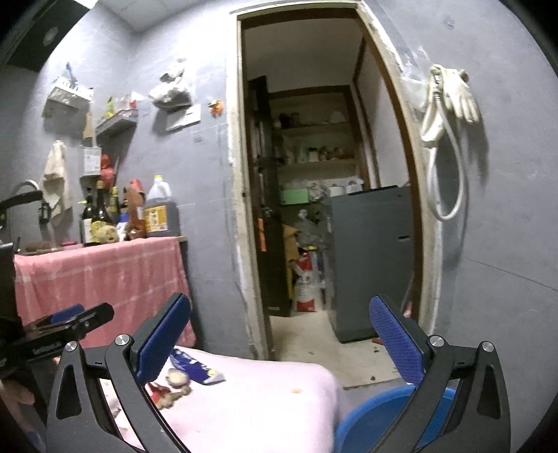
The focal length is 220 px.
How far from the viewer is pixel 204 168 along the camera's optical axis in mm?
765

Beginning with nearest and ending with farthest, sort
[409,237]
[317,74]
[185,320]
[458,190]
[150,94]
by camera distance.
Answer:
[185,320]
[458,190]
[150,94]
[409,237]
[317,74]

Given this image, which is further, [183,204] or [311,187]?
[311,187]

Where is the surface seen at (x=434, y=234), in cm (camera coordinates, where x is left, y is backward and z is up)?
(-58.8, -64.4, -0.7)

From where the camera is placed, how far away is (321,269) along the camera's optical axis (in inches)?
66.40

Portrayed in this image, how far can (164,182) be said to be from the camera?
0.746 metres

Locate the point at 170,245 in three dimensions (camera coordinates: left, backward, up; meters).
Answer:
(0.363, -0.665, -0.044)

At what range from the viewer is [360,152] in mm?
1786

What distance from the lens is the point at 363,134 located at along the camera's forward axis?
1.739 m

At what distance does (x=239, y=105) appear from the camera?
2.472 ft

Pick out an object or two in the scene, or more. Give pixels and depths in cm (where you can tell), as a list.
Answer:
- table (261, 401): 24.5 cm
- blue basin (377, 415)

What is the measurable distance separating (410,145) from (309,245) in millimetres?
1190

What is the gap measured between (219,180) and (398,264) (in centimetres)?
98.2

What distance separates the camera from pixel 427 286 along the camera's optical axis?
678 mm

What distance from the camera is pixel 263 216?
1594mm

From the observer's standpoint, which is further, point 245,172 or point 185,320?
point 245,172

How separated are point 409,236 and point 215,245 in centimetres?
98.5

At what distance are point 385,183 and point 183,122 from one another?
147.9 cm
